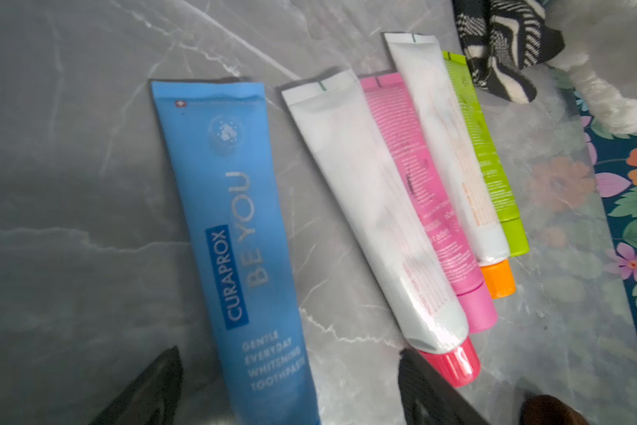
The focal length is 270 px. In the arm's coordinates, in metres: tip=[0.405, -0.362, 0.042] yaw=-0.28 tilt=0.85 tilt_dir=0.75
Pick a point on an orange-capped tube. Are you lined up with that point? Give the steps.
Orange-capped tube: at (451, 143)
Spot straight below the gripper: (289, 357)
Error right in the image: about 0.108 m
Error up in the image: about 0.101 m
Image right, in the arm's axes = (cos(yaw), sin(yaw)) = (cos(-0.28), sin(-0.28)) = (0.961, -0.276)
Image up, in the arm's axes = (-sin(yaw), cos(yaw)) = (0.276, 0.961)
Move = error right * image right + error up * image up = 0.108 * (0.961, -0.276) + 0.101 * (0.276, 0.961) = (0.132, 0.067) m
Target = tip + move = (0.405, -0.362) + (0.132, 0.067) = (0.537, -0.295) m
Distance to move = sqrt(0.132^2 + 0.067^2) = 0.148 m
Lined up (within 0.02 m)? 0.148 >= 0.02, so no
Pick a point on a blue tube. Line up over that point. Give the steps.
Blue tube: at (238, 232)
Spot straight below the gripper: (289, 357)
Error right in the image: about -0.021 m
Error up in the image: about 0.042 m
Image right, in the arm's axes = (cos(yaw), sin(yaw)) = (cos(-0.28), sin(-0.28)) = (0.961, -0.276)
Image up, in the arm's axes = (-sin(yaw), cos(yaw)) = (0.276, 0.961)
Move = error right * image right + error up * image up = -0.021 * (0.961, -0.276) + 0.042 * (0.276, 0.961) = (-0.009, 0.046) m
Target = tip + move = (0.405, -0.362) + (-0.009, 0.046) = (0.396, -0.316) m
Distance to move = sqrt((-0.009)^2 + 0.046^2) = 0.047 m
Lined up already (within 0.02 m)? 0.047 >= 0.02, so no
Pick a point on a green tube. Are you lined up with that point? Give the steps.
Green tube: at (484, 147)
Spot straight below the gripper: (289, 357)
Error right in the image: about 0.149 m
Error up in the image: about 0.107 m
Image right, in the arm's axes = (cos(yaw), sin(yaw)) = (cos(-0.28), sin(-0.28)) = (0.961, -0.276)
Image up, in the arm's axes = (-sin(yaw), cos(yaw)) = (0.276, 0.961)
Move = error right * image right + error up * image up = 0.149 * (0.961, -0.276) + 0.107 * (0.276, 0.961) = (0.173, 0.062) m
Target = tip + move = (0.405, -0.362) + (0.173, 0.062) = (0.578, -0.300) m
Distance to move = sqrt(0.173^2 + 0.062^2) = 0.184 m
Lined up (within 0.02 m)? 0.184 >= 0.02, so no
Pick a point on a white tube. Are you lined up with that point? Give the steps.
White tube: at (374, 224)
Spot straight below the gripper: (289, 357)
Error right in the image: about 0.045 m
Error up in the image: about 0.049 m
Image right, in the arm's axes = (cos(yaw), sin(yaw)) = (cos(-0.28), sin(-0.28)) = (0.961, -0.276)
Image up, in the arm's axes = (-sin(yaw), cos(yaw)) = (0.276, 0.961)
Move = error right * image right + error up * image up = 0.045 * (0.961, -0.276) + 0.049 * (0.276, 0.961) = (0.057, 0.035) m
Target = tip + move = (0.405, -0.362) + (0.057, 0.035) = (0.462, -0.327) m
Distance to move = sqrt(0.057^2 + 0.035^2) = 0.067 m
Lined up (within 0.02 m)? 0.067 >= 0.02, so no
